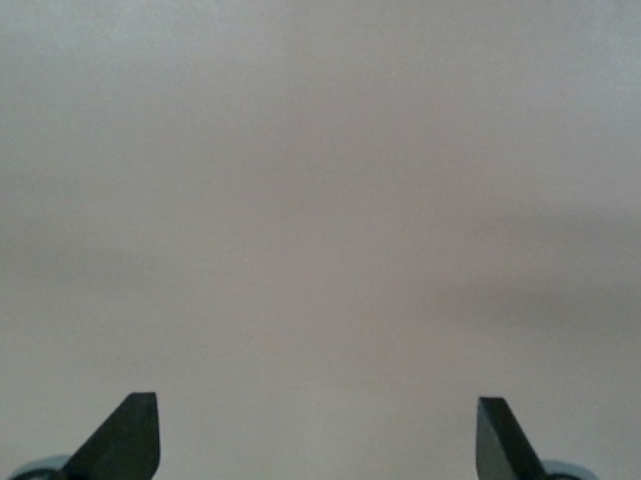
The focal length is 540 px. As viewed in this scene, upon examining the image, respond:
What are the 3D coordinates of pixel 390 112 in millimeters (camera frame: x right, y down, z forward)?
(71, -129, 538)

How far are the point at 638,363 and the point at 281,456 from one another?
433 mm

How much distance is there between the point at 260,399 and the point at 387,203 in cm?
27.9

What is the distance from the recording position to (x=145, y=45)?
540mm

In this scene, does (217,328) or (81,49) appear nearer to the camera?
(81,49)

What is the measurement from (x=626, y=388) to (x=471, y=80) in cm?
39.7

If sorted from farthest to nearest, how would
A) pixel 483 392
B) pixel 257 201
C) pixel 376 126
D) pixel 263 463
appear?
pixel 263 463, pixel 483 392, pixel 257 201, pixel 376 126

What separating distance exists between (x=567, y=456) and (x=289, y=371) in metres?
0.348

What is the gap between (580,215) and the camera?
551mm

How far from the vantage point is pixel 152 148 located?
0.572 metres

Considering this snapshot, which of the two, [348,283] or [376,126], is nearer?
[376,126]

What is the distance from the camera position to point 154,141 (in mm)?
569

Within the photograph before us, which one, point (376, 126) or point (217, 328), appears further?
point (217, 328)

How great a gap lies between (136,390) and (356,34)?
47.6 centimetres

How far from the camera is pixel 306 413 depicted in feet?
2.135

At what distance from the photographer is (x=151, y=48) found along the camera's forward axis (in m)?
0.541

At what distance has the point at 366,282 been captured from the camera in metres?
0.594

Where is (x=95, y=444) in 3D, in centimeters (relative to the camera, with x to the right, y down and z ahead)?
(-5.0, 4.6, 12.8)

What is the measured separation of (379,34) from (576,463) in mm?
547

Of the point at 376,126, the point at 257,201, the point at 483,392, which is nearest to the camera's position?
the point at 376,126

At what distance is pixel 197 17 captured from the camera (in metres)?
0.528

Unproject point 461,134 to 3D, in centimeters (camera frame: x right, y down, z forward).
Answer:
(14.4, -10.8, 53.8)

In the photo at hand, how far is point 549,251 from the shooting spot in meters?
0.565
